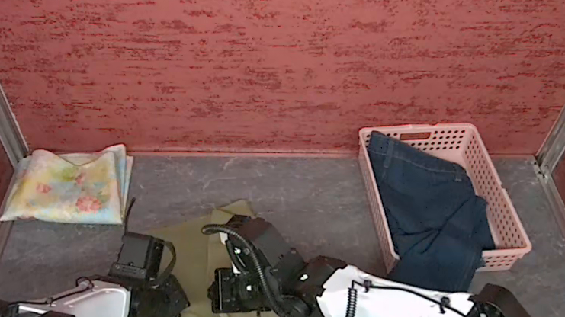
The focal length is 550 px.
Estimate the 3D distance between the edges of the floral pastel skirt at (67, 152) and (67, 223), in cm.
19.4
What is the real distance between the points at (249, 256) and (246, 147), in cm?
60.5
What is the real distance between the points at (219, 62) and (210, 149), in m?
0.255
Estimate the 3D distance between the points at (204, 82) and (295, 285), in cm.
56.8
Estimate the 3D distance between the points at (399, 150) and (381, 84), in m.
0.145
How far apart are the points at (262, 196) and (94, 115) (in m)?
0.408
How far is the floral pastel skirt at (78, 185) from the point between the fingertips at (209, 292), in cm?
42.5
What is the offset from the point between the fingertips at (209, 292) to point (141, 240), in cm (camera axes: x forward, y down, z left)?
-10.6, -9.1, 8.8
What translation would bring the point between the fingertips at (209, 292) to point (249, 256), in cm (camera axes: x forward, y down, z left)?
-20.1, -7.6, -7.0
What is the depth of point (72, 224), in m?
1.107
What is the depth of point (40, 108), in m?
1.177
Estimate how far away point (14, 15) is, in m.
1.010
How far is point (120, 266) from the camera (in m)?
0.791
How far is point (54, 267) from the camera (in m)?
1.054
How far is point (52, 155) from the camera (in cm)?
117.6
